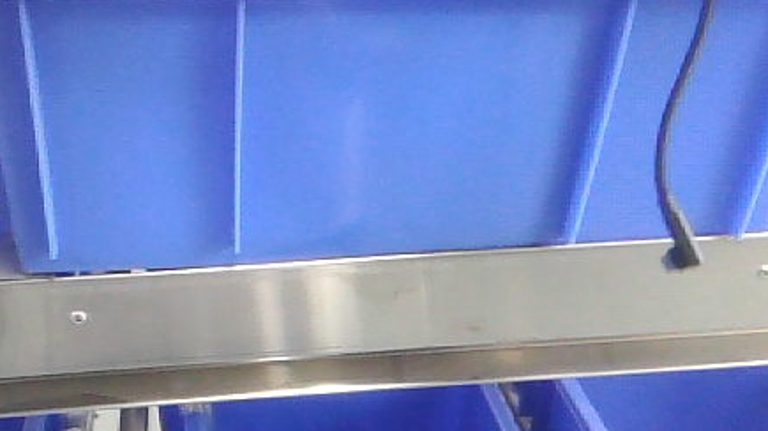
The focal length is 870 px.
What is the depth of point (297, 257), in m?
0.50
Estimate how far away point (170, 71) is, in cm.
43.3
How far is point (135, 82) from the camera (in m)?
0.43
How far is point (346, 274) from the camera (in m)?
0.50
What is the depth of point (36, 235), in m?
0.47
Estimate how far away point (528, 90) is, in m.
0.45
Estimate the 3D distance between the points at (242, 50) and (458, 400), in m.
0.71
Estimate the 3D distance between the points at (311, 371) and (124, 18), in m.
0.26
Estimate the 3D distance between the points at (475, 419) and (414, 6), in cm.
67.9
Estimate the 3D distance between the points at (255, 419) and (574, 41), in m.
0.68
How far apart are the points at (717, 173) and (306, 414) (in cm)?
62.8
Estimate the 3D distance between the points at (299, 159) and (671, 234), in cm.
20.3
